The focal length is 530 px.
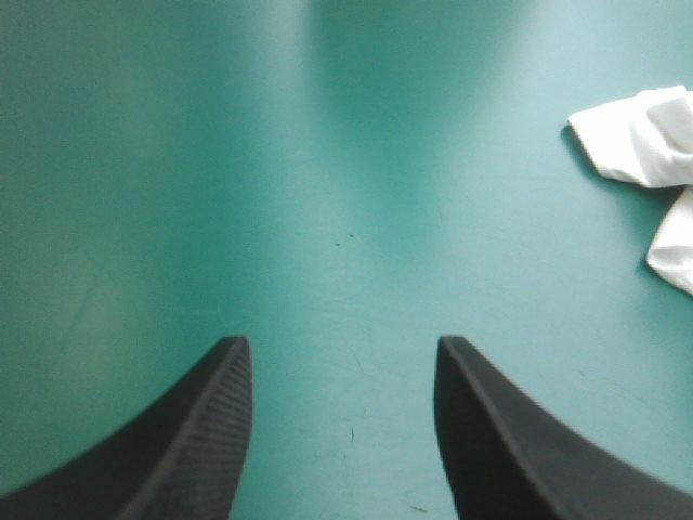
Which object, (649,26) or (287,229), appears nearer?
(287,229)

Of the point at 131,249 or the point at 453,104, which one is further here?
the point at 453,104

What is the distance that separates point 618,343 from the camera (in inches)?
13.45

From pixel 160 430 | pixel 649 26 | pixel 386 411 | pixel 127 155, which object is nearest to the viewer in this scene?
pixel 160 430

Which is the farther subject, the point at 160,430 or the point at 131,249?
the point at 131,249

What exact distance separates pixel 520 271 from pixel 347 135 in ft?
0.59

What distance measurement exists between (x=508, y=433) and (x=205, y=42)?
1.727ft

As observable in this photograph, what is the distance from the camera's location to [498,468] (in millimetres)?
79

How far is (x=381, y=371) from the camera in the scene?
32.1 centimetres

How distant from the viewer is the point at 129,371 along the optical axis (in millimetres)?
315

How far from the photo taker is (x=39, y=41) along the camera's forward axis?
0.52 m

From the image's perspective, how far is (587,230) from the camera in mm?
400

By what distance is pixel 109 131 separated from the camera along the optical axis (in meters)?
0.44

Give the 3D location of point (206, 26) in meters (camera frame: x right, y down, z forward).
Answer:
(-0.138, -0.211, 0.549)

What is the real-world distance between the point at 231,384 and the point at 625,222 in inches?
15.26

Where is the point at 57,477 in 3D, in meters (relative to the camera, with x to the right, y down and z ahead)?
(-0.035, 0.030, 0.067)

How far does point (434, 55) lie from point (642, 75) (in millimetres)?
203

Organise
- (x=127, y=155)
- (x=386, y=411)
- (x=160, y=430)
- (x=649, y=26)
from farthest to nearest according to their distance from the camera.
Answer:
(x=649, y=26), (x=127, y=155), (x=386, y=411), (x=160, y=430)

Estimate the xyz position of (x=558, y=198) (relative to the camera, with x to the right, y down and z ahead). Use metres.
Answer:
(0.168, -0.027, 0.419)

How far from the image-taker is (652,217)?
0.41m

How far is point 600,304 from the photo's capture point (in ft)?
1.18

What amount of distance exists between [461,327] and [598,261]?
11.9cm

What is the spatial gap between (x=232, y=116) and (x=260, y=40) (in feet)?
0.39
